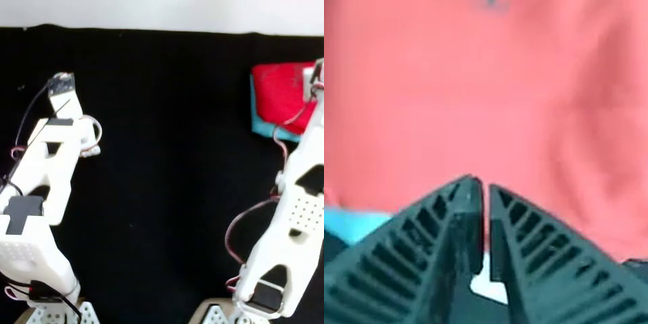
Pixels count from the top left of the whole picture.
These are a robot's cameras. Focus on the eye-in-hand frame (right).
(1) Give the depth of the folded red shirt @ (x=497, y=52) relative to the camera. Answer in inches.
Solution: 9.7 inches
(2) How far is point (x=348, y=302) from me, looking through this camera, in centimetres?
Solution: 9.8 centimetres
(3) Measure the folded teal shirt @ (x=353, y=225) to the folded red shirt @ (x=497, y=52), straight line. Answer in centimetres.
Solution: 8.5 centimetres
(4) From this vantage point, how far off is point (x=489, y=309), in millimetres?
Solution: 286 millimetres
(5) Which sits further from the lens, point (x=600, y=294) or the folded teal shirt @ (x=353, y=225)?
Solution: the folded teal shirt @ (x=353, y=225)
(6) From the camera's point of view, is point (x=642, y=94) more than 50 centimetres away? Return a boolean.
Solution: false
